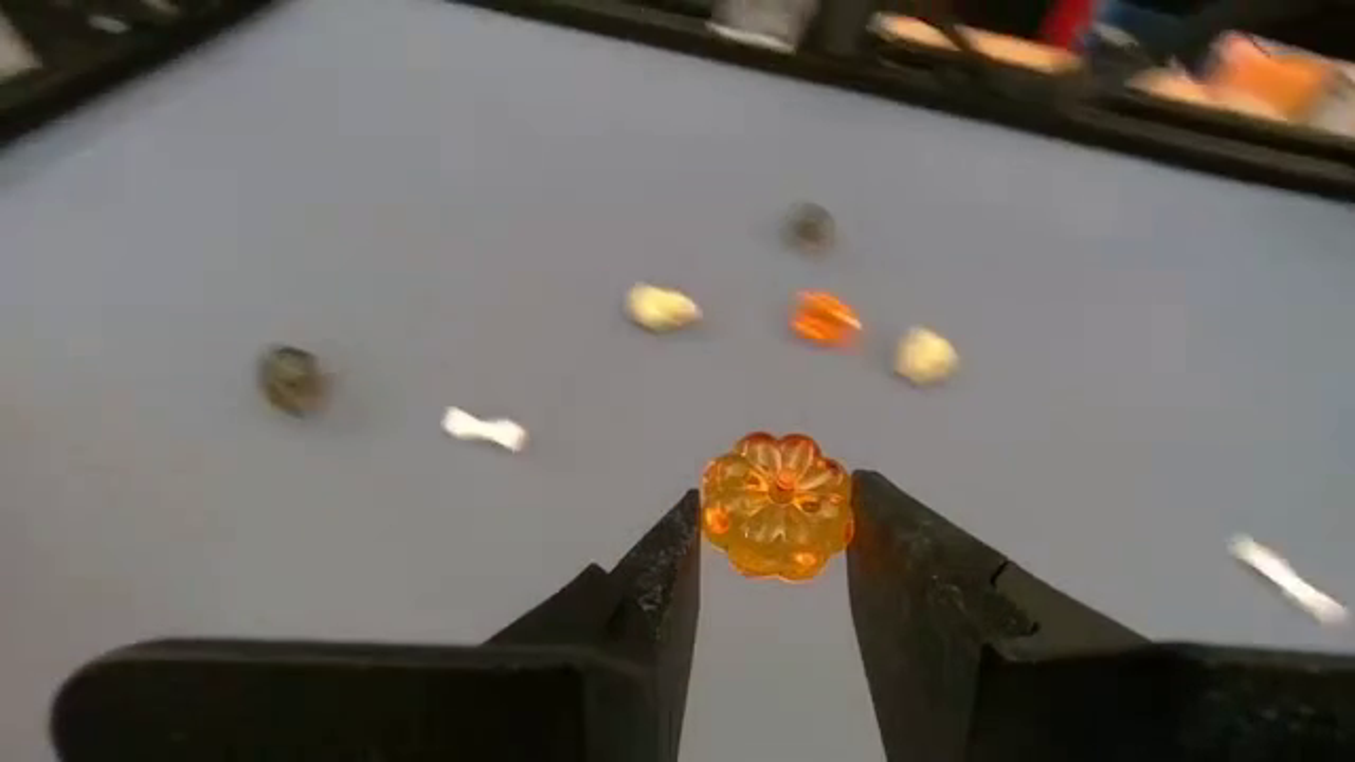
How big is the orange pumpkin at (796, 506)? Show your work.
Physical size ≈ 2.0 cm
Edges: (703, 506), (850, 506)
Size in pixels = 850 - 703 = 147 px
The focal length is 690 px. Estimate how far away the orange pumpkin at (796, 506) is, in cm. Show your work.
Distance = focal length · physical size / size in pixels = 690 · 2.0 / 147 = 9.4 cm
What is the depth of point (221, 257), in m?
0.281
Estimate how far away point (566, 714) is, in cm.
3.5
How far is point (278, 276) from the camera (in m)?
0.277
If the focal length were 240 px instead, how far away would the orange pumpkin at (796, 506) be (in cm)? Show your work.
Distance = focal length · physical size / size in pixels = 240 · 2.0 / 147 = 3.3 cm
